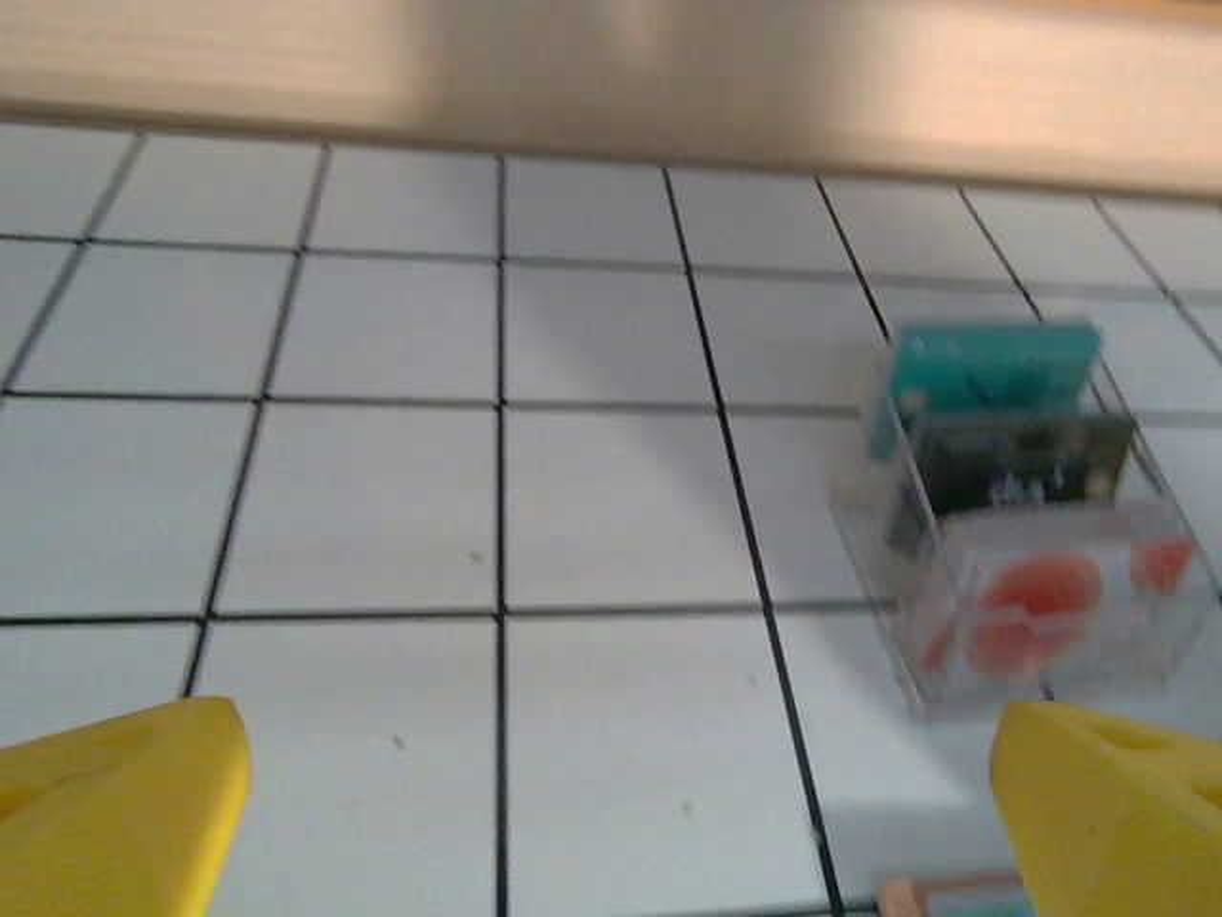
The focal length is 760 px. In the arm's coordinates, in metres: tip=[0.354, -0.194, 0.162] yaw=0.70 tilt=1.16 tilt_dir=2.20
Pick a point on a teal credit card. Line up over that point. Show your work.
Teal credit card: at (961, 367)
Going straight down, the gripper lands: below the picture
Gap right in the picture ≈ 0.143 m
Gap up in the picture ≈ 0.173 m
Picture right, in the arm's axes = (cos(yaw), sin(yaw)) = (cos(0.70), sin(0.70)) = (0.765, 0.644)
Picture up, in the arm's axes = (-sin(yaw), cos(yaw)) = (-0.644, 0.765)
Move = gap right × picture right + gap up × picture up = 0.143 × (0.765, 0.644) + 0.173 × (-0.644, 0.765) = (-0.002, 0.224) m
Target = tip + move = (0.354, -0.194) + (-0.002, 0.224) = (0.352, 0.030) m
Length of the move = √((-0.002)² + 0.224²) = 0.224 m
Lined up before the move (within 0.02 m)? 0.224 ≥ 0.02, so no
